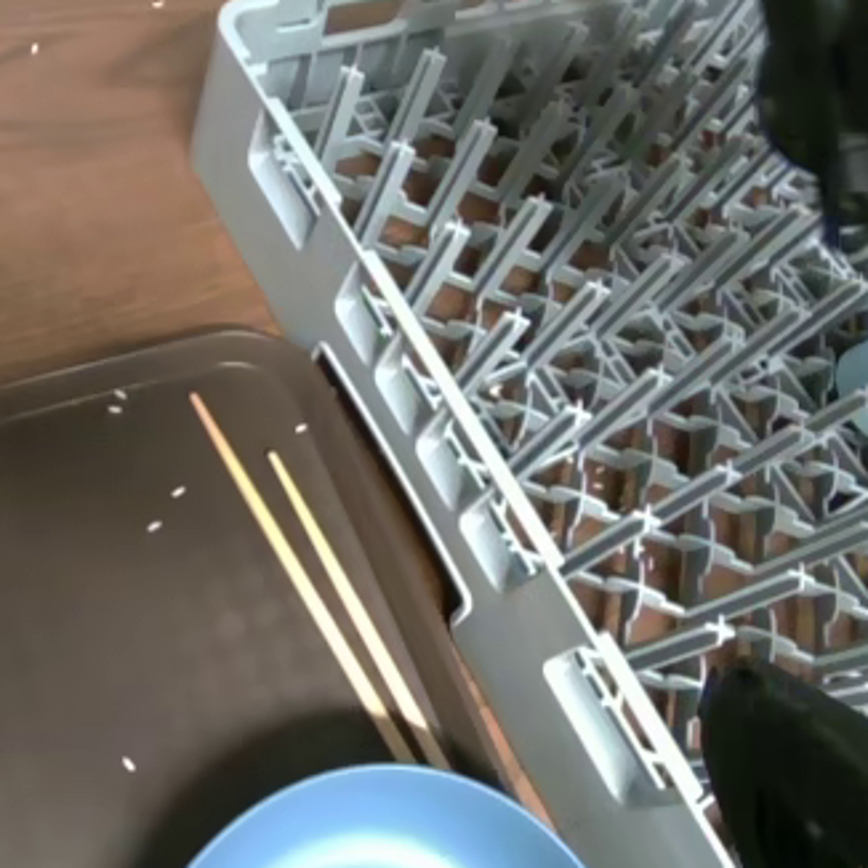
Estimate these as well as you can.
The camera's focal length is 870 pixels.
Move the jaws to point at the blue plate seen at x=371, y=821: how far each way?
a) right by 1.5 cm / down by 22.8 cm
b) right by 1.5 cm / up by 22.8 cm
a
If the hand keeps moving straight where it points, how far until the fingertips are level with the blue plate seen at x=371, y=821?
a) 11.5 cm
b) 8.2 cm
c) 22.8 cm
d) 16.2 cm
d
